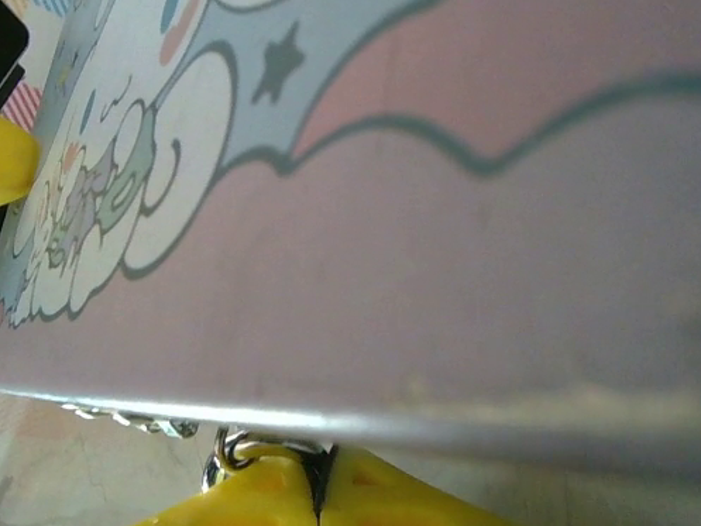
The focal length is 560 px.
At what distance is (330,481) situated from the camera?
0.077 meters

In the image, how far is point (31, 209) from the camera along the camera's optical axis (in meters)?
0.110

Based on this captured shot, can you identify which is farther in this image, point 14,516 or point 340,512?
point 14,516

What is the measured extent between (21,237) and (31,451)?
0.291 m

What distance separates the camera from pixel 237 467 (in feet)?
0.277

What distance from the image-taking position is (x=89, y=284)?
58 mm

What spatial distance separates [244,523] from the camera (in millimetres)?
70

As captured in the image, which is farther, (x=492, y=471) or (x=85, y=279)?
(x=492, y=471)

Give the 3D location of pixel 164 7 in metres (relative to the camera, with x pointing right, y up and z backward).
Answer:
(-0.022, 0.031, -0.065)

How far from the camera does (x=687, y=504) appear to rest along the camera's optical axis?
0.250 feet

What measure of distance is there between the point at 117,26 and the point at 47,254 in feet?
0.122

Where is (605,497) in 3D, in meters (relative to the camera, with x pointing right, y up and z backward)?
(0.038, -0.035, -0.084)

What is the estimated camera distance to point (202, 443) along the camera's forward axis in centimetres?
17.6

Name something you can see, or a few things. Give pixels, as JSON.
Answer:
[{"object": "fine chain", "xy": [124, 419]}, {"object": "tin", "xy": [457, 186]}]

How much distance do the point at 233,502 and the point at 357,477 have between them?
1.9 centimetres

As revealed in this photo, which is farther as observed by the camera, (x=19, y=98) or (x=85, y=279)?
(x=19, y=98)

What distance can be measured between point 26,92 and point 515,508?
0.700 meters

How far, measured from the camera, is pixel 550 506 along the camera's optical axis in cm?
8.9
